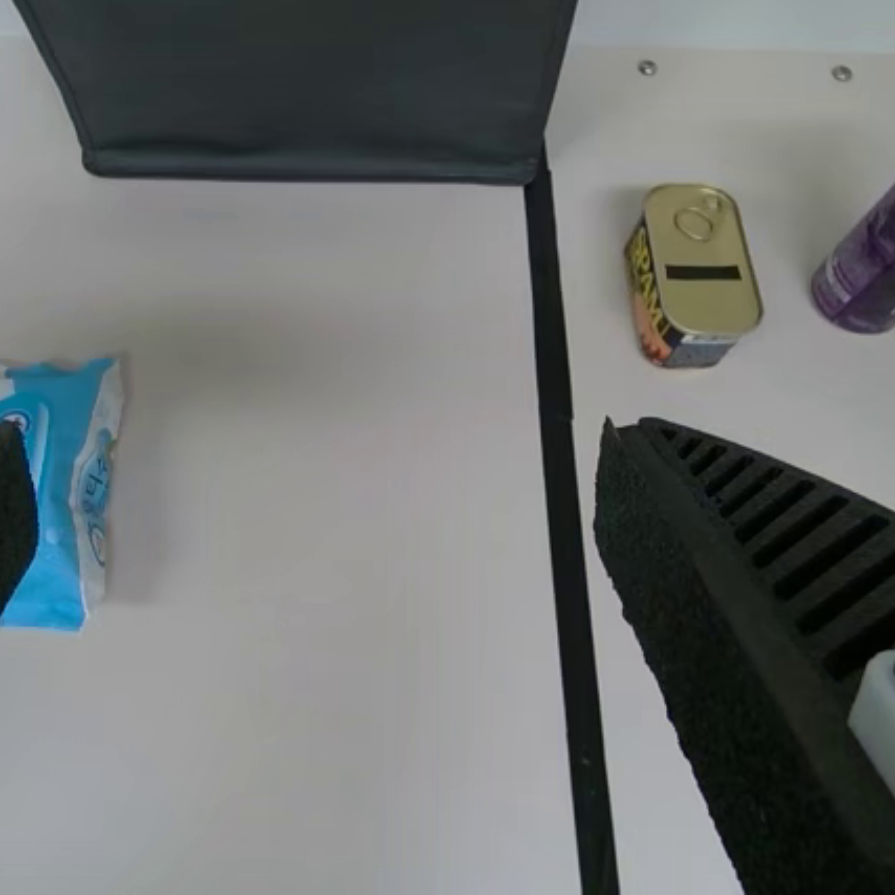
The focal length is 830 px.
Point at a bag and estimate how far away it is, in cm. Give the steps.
Location: (231, 34)
Endpoints: (34, 36), (566, 36)
Size in the image = 566 − 34 = 532 px
True size ≈ 29.3 cm
Depth = focal length × true size / size in the image = 830 × 29.3 / 532 = 45.7 cm
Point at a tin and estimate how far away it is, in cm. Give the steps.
Location: (688, 256)
Endpoints: (680, 185), (705, 366)
Size in the image = √((705 − 680)² + (366 − 185)²) = 183 px
True size ≈ 10.9 cm
Depth = focal length × true size / size in the image = 830 × 10.9 / 183 = 49.4 cm
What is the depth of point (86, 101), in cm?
49.6
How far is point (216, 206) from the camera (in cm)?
53.7
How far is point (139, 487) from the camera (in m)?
0.456
